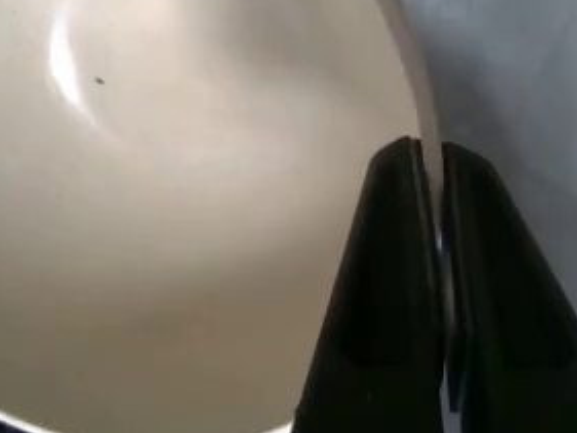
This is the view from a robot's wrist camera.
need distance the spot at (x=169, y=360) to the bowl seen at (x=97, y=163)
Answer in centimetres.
I'd say 6.3 centimetres.
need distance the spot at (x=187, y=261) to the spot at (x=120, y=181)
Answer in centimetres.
I'd say 3.2 centimetres.
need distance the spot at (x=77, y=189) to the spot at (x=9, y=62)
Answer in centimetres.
I'd say 4.0 centimetres.
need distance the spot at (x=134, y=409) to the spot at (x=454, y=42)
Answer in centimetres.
I'd say 60.1 centimetres.
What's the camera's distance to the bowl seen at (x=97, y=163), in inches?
Close to 8.1 inches.
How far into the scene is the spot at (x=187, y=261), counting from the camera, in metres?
I'd estimate 0.198 metres.
